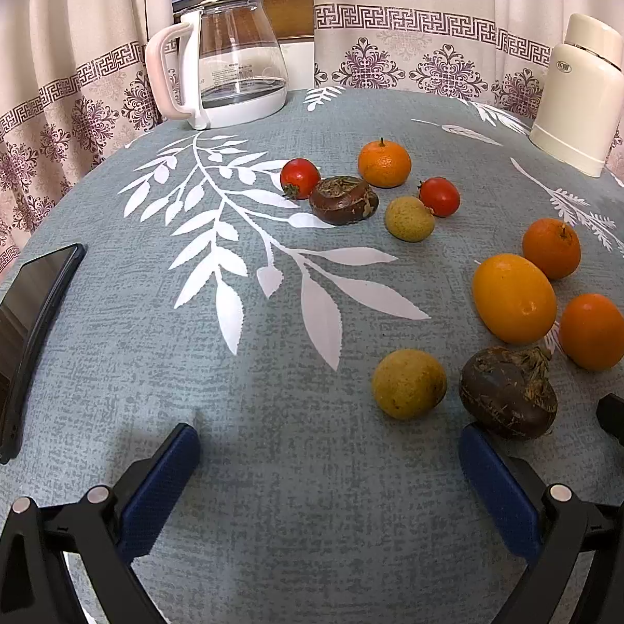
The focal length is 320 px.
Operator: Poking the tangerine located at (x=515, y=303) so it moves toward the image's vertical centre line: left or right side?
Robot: right
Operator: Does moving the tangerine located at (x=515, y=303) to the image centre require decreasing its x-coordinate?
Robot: yes
